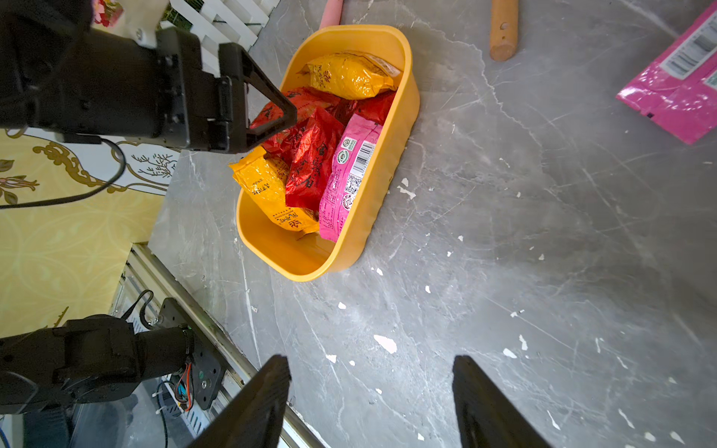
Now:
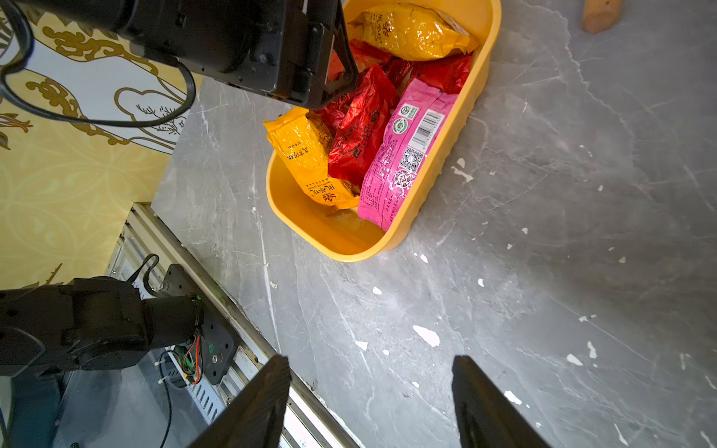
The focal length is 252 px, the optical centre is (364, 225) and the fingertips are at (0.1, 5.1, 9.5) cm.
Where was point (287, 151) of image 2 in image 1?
[252, 187]
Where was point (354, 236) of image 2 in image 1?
[318, 256]
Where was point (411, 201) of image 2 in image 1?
[352, 221]
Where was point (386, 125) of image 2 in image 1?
[332, 157]
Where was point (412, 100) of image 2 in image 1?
[351, 133]
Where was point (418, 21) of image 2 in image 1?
[349, 68]
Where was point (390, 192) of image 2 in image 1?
[341, 215]
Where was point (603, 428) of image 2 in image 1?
[538, 415]
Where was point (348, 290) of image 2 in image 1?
[318, 307]
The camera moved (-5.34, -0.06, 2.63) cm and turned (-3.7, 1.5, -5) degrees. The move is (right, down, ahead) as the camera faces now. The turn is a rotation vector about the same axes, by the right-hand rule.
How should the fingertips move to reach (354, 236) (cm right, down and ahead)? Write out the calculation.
Match in image 1: (318, 256)
Lens distortion: small
Corrected for the turn = (318, 256) rotated by (3.7, -1.5, 5) degrees = (310, 235)
Shift in x = 310 − 354 = -44 px
Pixels from centre = 310 − 364 = -54 px
Depth = (focal length × move right − pixels from centre × move ahead) ÷ shift = (252 × (-5.34) − (-54) × 2.63) ÷ (-44) = (-1345.68 − (-142.02)) ÷ (-44) = -1203.66 ÷ (-44) = 27.4 cm
Right of the camera = (x − centre x) × depth ÷ focal length = (354 − 364) × 27.4 ÷ 252 = -1.1 cm
Down from the camera = (y − centre y) × depth ÷ focal length = (236 − 225) × 27.4 ÷ 252 = 1.2 cm
Offset = (right, down, depth) − fingertips = (-1.1, 1.2, 27.4) − (0.1, 5.1, 9.5) = (-1.2, -3.9, 17.9) cm
Between the fingers? no
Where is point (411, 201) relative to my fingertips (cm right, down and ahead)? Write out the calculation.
Match in image 1: (352, 221)
Lens distortion: small
Corrected for the turn = (352, 221) rotated by (3.7, -1.5, 5) degrees = (346, 203)
Shift in x = 346 − 411 = -65 px
Pixels from centre = 346 − 364 = -18 px
Depth = (focal length × move right − pixels from centre × move ahead) ÷ shift = (252 × (-5.34) − (-18) × 2.63) ÷ (-65) = (-1345.68 − (-47.34)) ÷ (-65) = -1298.34 ÷ (-65) = 20.0 cm
Right of the camera = (x − centre x) × depth ÷ focal length = (411 − 364) × 20.0 ÷ 252 = 3.7 cm
Down from the camera = (y − centre y) × depth ÷ focal length = (201 − 225) × 20.0 ÷ 252 = -1.9 cm
Offset = (right, down, depth) − fingertips = (3.7, -1.9, 20.0) − (0.1, 5.1, 9.5) = (3.6, -7.0, 10.5) cm
Between the fingers? no
